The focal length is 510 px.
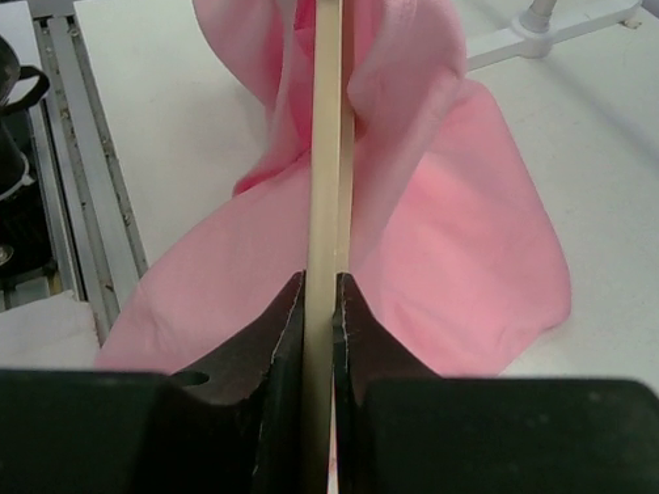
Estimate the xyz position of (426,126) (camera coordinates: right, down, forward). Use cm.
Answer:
(3.6, -4.5, 18.7)

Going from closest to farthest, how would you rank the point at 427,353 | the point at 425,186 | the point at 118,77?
the point at 427,353, the point at 425,186, the point at 118,77

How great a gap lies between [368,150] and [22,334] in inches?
11.53

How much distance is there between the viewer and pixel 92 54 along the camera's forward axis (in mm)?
546

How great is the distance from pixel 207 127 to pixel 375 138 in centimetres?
33.0

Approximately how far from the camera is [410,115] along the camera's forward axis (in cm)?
18.6

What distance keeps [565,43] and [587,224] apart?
0.957 feet

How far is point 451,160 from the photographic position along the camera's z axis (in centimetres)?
46.6

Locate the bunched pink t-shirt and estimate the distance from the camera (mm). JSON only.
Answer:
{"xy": [450, 209], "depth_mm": 436}

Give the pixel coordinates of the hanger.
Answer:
(328, 91)

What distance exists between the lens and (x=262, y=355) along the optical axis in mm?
90

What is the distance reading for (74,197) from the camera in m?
0.44

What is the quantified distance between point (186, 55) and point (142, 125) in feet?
0.39

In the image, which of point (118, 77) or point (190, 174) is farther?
point (118, 77)

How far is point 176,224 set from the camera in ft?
1.37

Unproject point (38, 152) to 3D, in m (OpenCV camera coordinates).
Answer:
(-0.258, -0.084, 0.458)

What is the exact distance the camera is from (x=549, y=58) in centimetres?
58.8

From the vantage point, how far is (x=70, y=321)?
365 mm

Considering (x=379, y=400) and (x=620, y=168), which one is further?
(x=620, y=168)
